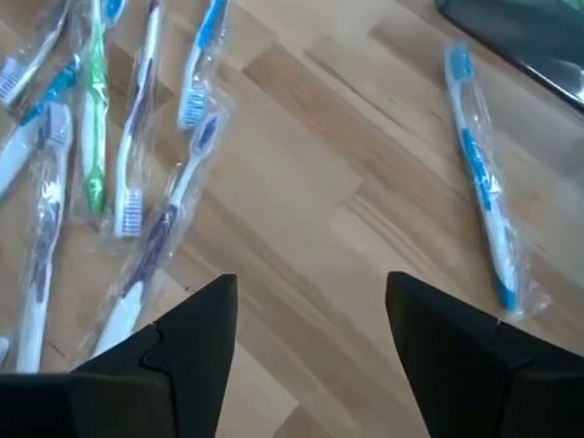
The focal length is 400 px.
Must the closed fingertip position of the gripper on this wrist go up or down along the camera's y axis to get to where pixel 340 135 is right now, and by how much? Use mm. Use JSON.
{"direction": "up", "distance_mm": 74}

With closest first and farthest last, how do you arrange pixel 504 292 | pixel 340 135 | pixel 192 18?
pixel 504 292
pixel 340 135
pixel 192 18

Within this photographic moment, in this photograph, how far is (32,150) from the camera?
0.790 feet

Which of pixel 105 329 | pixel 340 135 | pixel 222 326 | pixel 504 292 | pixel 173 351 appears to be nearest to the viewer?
pixel 173 351

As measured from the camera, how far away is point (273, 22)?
29.3 cm

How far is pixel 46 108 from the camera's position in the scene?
0.785 feet

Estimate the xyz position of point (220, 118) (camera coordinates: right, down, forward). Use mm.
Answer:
(-48, -67, 261)

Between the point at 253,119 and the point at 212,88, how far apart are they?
3.8cm

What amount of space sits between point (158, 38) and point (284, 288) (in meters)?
0.197

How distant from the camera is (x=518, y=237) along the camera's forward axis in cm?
24.6

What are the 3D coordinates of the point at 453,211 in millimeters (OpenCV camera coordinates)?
(101, -5, 250)

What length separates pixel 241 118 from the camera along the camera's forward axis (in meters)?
0.263

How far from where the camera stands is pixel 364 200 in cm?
24.8

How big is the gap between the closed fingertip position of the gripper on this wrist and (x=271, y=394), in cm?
12.4

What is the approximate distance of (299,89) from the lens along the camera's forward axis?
0.274m

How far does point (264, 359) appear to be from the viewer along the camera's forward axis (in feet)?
0.698

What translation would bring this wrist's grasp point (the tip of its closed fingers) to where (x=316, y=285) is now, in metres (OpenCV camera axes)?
(0.007, 0.020, 0.119)

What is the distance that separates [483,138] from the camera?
10.60 inches

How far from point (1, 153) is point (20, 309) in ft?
0.319

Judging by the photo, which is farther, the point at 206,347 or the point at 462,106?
the point at 462,106

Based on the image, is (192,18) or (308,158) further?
(192,18)

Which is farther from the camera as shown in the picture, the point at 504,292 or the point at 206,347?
the point at 504,292

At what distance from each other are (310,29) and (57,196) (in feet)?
0.688

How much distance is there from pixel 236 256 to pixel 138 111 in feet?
0.385

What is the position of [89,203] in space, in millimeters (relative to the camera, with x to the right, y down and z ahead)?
(-122, -9, 233)

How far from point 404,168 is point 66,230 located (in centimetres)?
21.3

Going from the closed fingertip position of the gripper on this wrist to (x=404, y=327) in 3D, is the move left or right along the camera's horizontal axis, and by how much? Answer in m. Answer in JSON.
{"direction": "right", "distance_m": 0.019}
